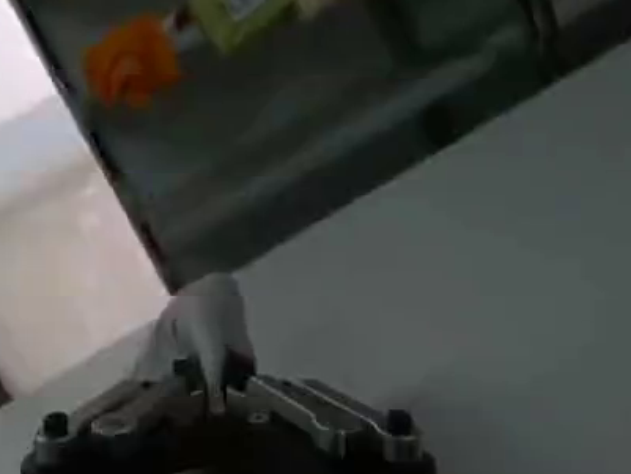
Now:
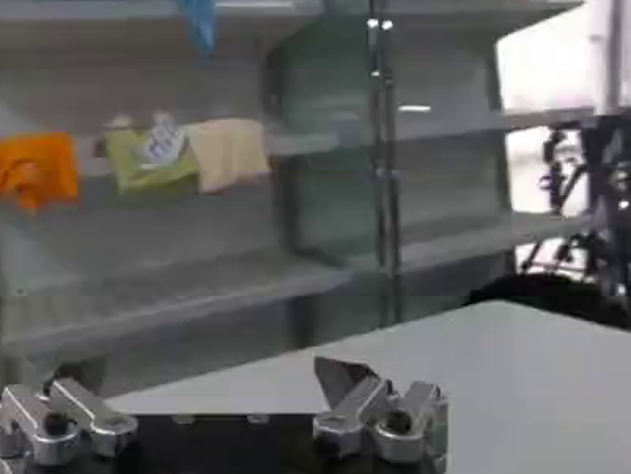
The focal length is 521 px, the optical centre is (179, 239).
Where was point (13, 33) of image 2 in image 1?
out of view
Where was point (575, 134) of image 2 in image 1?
out of view
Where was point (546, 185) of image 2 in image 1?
out of view
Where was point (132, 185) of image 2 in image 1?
[232, 43]
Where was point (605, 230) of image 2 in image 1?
out of view
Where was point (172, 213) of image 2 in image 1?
[272, 67]
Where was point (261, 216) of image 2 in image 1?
[367, 36]
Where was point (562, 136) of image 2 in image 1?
out of view
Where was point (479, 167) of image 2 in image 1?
out of view
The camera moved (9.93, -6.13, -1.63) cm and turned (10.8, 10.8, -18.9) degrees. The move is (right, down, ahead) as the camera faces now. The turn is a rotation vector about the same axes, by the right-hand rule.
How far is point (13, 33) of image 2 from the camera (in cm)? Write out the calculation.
Match in image 1: out of view, so can't triangulate
Estimated depth ≈ 120.4 cm
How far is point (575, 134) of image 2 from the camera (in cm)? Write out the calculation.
Match in image 1: out of view, so can't triangulate
Estimated depth ≈ 193.2 cm
